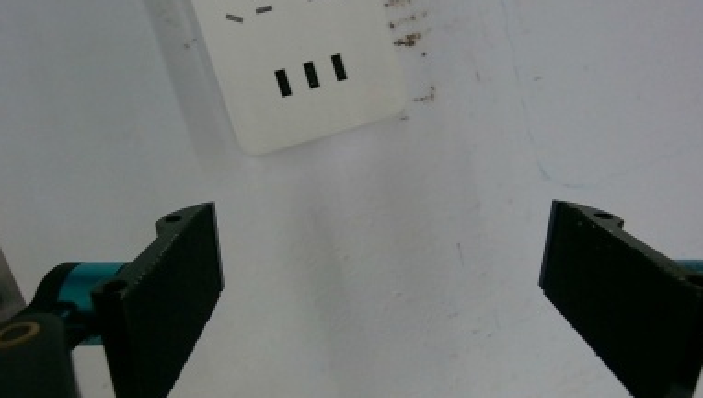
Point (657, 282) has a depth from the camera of 71 mm.
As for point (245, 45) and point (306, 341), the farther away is point (306, 341).
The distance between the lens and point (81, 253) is 202 mm.
